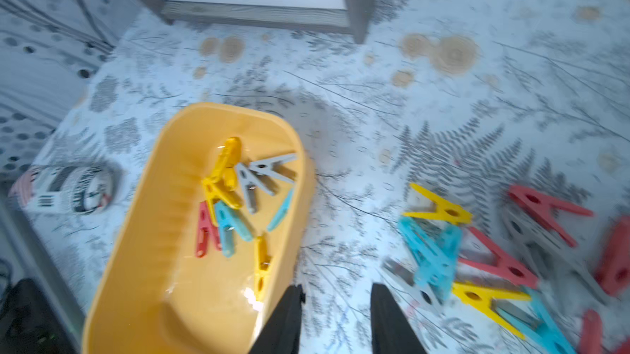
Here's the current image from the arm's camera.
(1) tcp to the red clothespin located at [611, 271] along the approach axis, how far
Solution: Roughly 58 mm
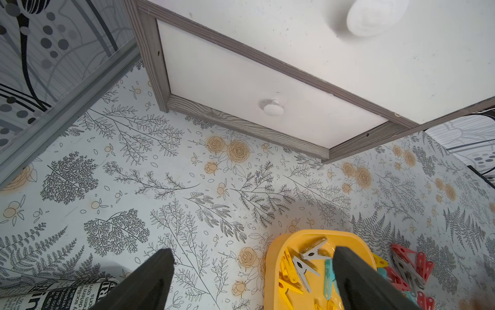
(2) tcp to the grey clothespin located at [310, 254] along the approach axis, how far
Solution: Roughly 124 mm
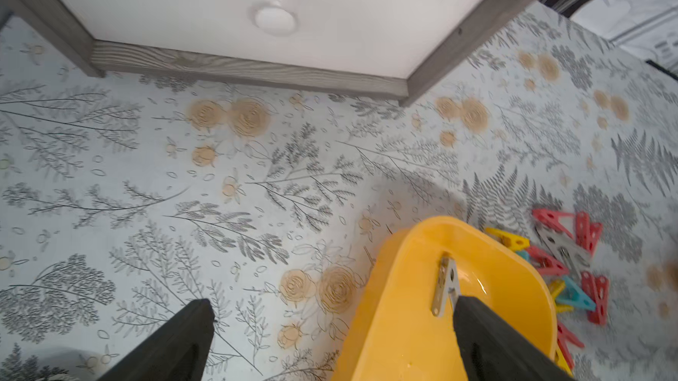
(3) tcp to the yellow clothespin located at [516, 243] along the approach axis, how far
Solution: Roughly 165 mm
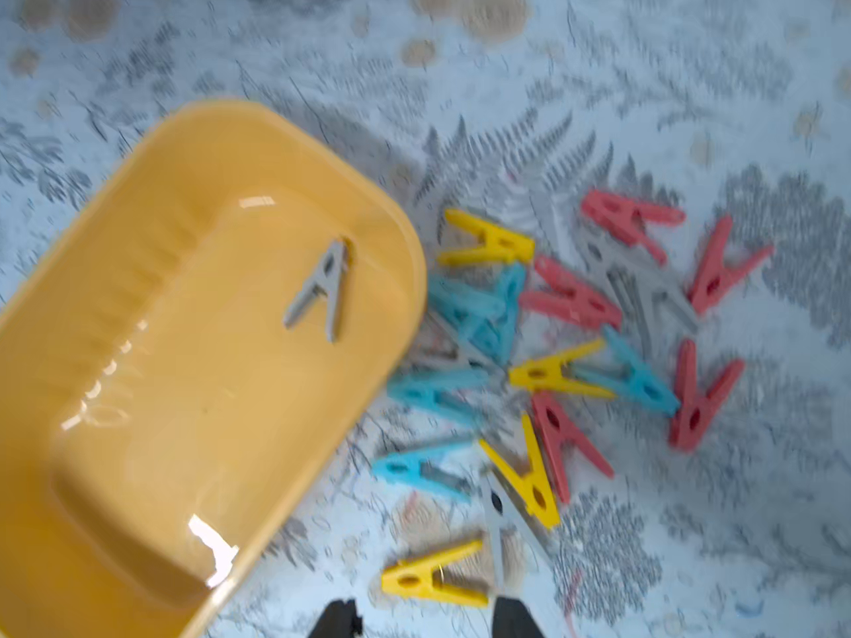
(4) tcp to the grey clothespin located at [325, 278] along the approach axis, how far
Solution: Roughly 190 mm
